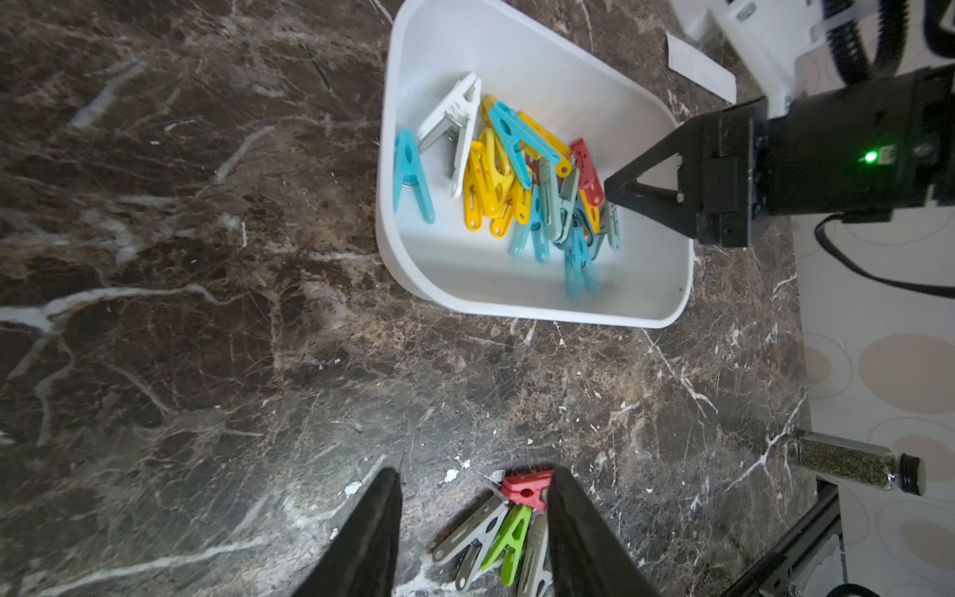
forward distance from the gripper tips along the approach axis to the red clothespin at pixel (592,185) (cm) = 22.9
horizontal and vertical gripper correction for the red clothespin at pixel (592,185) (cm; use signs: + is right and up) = [10.1, 4.1]
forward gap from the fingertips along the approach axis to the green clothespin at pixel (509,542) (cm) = 7.3
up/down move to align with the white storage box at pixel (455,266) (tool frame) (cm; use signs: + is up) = 0.2
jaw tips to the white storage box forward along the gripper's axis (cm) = 15.4
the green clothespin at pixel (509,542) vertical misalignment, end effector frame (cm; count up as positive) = -15.8
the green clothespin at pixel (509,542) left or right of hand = right
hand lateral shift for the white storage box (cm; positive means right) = -1.1
